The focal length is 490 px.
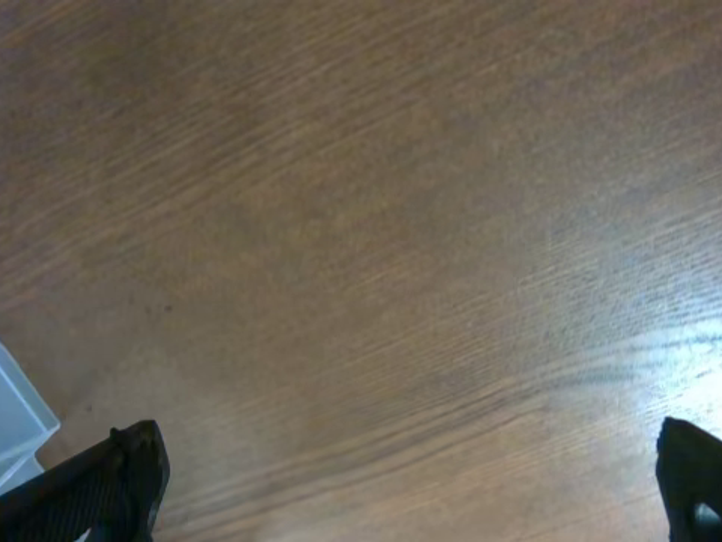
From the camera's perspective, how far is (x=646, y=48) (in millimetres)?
202

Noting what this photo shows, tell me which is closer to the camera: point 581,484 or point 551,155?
point 551,155

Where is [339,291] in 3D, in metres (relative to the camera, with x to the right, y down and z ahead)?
(-0.010, 0.010, 0.247)

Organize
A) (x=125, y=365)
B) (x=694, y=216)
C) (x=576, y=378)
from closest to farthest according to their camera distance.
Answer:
(x=694, y=216)
(x=576, y=378)
(x=125, y=365)

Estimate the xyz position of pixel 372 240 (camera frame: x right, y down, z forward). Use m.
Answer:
(0.006, -0.015, 0.239)

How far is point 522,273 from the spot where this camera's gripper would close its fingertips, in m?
0.16

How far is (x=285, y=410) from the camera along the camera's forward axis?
26.8 centimetres

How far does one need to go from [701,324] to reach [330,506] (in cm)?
22.2

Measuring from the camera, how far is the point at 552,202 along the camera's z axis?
8.79 inches

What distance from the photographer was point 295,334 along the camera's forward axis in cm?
25.6

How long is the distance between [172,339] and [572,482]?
0.753 feet

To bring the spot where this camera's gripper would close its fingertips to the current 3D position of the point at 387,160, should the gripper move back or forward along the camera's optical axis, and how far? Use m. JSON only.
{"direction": "forward", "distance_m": 0.134}

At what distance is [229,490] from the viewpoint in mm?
285

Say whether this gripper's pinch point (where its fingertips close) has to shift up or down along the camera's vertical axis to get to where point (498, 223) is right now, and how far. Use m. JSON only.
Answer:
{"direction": "up", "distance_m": 0.057}

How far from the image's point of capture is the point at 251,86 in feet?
0.75

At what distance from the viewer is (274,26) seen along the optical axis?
22.0 centimetres

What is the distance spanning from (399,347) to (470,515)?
110 mm

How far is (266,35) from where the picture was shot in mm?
221

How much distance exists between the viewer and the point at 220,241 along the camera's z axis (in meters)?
0.25

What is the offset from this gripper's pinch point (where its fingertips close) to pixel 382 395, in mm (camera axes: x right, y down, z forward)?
(4, 31, 164)

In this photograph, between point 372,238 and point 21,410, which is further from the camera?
point 21,410

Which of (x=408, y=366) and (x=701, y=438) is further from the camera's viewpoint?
(x=408, y=366)

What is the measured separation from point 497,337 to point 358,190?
10.1 cm

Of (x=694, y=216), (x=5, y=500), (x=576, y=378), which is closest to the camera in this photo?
(x=5, y=500)

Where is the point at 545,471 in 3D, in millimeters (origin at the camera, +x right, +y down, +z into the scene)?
(101, 110, 259)

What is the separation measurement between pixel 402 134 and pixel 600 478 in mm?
211

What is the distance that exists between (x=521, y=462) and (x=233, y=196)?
20.5 centimetres
